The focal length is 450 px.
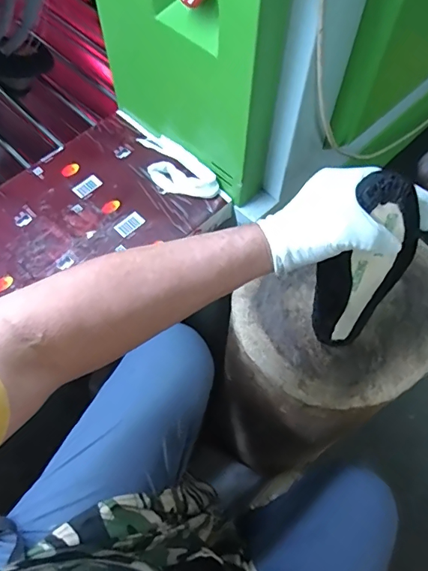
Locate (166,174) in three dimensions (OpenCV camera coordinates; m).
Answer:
(-0.069, -0.158, 0.651)

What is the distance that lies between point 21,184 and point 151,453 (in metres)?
0.414

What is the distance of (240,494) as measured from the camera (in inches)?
39.42

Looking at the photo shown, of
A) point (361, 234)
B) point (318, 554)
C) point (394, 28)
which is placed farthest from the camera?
point (318, 554)

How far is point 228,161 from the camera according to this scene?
0.678 m

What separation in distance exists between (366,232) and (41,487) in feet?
1.500

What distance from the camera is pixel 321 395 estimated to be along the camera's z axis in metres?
0.583

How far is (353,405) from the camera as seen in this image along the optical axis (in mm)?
576

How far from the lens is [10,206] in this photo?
2.044ft

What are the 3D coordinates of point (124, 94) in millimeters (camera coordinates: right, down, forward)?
(-136, -290, 696)

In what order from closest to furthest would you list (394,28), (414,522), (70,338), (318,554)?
(70,338) → (394,28) → (318,554) → (414,522)

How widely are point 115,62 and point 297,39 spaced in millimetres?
307

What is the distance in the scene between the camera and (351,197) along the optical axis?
416 mm

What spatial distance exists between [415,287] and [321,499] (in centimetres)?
32.3

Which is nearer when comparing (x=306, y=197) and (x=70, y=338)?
(x=70, y=338)

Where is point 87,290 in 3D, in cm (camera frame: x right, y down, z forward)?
(-9.7, 0.4, 34.4)

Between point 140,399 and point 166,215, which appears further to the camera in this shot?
point 166,215

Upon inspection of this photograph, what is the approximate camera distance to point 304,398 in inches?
23.06

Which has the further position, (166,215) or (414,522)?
(414,522)

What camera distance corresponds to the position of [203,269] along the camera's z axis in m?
0.394

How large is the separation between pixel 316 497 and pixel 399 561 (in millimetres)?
762

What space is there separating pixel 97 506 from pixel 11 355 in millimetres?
269

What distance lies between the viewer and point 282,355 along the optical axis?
23.89 inches
